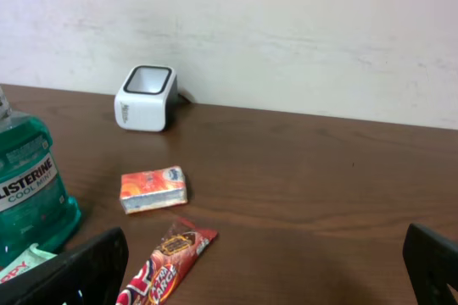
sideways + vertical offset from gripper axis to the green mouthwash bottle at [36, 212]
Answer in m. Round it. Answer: Shift 0.20 m to the left and 0.08 m down.
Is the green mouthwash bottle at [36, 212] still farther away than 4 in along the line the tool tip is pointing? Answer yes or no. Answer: yes
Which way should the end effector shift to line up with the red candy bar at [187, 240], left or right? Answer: The red candy bar at [187, 240]? left.
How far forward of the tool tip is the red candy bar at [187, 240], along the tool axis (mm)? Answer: Around 138 mm forward.
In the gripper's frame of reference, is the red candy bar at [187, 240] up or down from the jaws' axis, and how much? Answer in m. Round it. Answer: For the arm to point straight at the red candy bar at [187, 240], its up/down shift in the gripper's own frame is 0.12 m down.
